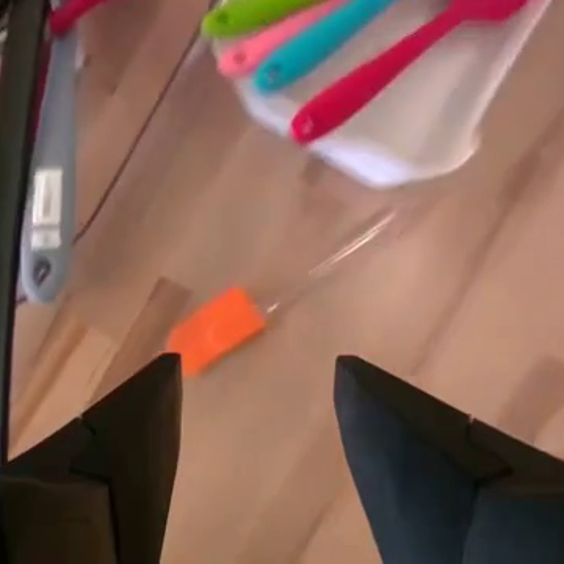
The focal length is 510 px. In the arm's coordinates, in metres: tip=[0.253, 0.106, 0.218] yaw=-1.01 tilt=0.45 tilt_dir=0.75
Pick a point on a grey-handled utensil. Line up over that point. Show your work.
Grey-handled utensil: pixel (49, 187)
Where the gripper would land: (262, 349)
Gap right in the image ~ -0.093 m
Gap up in the image ~ 0.074 m
Image right, in the arm's axes = (cos(yaw), sin(yaw)) = (cos(-1.01), sin(-1.01)) = (0.532, -0.847)
Image up, in the arm's axes = (-sin(yaw), cos(yaw)) = (0.847, 0.532)
Move = gap right * image right + gap up * image up = -0.093 * (0.532, -0.847) + 0.074 * (0.847, 0.532) = (0.013, 0.118) m
Target = tip + move = (0.253, 0.106) + (0.013, 0.118) = (0.266, 0.224) m
Distance to move = sqrt(0.013**2 + 0.118**2) = 0.119 m
Lined up to begin with (within 0.02 m)? 0.119 >= 0.02, so no
